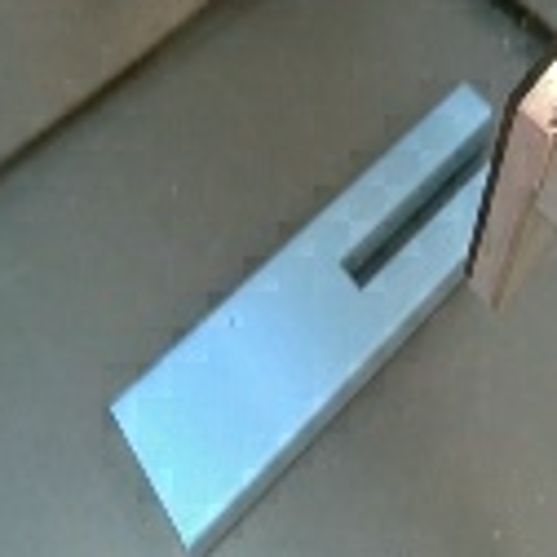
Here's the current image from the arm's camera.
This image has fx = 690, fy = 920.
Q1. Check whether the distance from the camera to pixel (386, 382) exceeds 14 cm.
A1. yes

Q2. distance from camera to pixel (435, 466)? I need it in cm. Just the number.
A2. 20.8

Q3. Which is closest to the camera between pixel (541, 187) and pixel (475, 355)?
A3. pixel (541, 187)

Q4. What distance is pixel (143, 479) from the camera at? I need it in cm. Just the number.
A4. 20.8

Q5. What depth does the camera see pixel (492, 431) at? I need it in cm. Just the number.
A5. 21.2

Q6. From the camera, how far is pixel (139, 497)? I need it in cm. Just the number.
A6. 20.6

